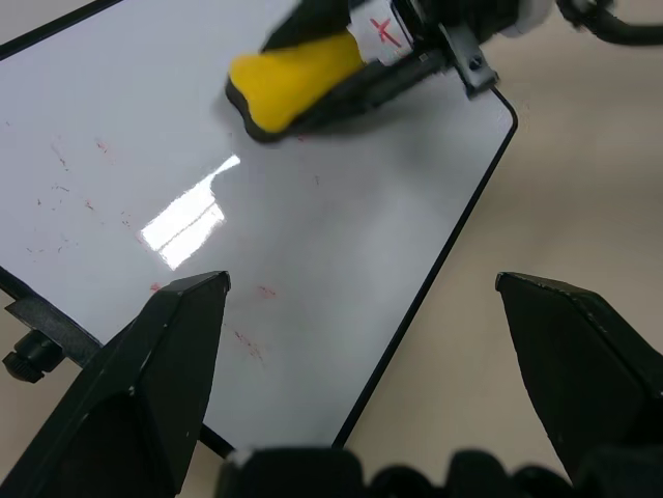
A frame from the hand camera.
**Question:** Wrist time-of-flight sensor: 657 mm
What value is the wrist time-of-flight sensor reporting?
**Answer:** The wrist time-of-flight sensor is reporting 657 mm.

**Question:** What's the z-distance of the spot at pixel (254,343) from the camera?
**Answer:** The camera's distance to the spot at pixel (254,343) comes out to 156 mm.

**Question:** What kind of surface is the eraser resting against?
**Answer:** It is against a glossy whiteboard with a thin black edge.

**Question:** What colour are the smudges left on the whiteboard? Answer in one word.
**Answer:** Red

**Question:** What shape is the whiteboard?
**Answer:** Rectangular with rounded corners

